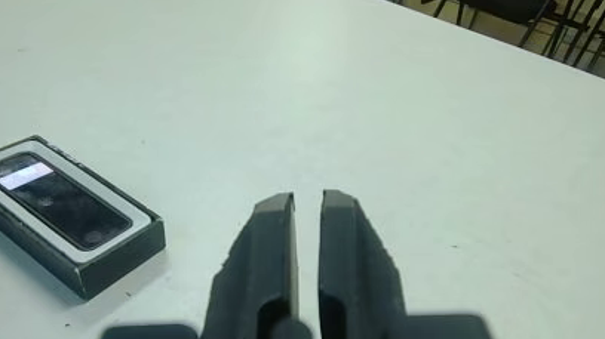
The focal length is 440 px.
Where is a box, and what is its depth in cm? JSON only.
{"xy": [88, 270], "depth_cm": 19.9}
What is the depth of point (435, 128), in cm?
38.1
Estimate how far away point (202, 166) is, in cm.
29.8
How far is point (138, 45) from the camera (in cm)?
42.1
